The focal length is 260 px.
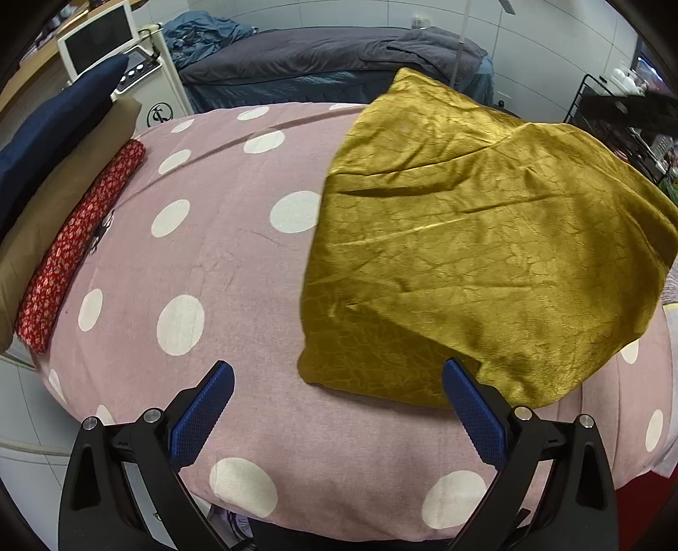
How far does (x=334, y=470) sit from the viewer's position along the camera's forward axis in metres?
0.199

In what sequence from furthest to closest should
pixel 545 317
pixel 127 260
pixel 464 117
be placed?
pixel 127 260
pixel 464 117
pixel 545 317

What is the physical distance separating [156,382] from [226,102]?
4.627 feet

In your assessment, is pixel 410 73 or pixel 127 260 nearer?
pixel 410 73

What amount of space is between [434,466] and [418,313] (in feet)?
0.534

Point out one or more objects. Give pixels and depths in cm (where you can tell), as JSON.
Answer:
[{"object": "gold cloth", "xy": [487, 254], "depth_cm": 15.1}, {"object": "white machine", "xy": [140, 76]}, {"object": "pink dotted bed", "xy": [220, 263], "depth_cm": 29.7}, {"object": "grey bed", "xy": [331, 55]}]

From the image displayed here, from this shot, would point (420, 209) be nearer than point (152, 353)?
Yes

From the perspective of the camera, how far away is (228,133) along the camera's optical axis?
1.398 feet

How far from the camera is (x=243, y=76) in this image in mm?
870

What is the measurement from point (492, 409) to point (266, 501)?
0.238 m

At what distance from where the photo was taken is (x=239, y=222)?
0.322 m

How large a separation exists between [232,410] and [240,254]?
0.180m

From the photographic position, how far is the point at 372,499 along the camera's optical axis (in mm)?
183

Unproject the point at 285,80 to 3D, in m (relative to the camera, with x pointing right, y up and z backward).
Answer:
(-0.225, 0.875, -0.836)

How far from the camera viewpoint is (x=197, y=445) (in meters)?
0.071

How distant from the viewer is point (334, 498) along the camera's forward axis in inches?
7.32

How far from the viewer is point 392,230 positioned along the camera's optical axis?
167 mm

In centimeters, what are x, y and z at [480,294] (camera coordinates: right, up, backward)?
(9.1, -0.5, -14.9)
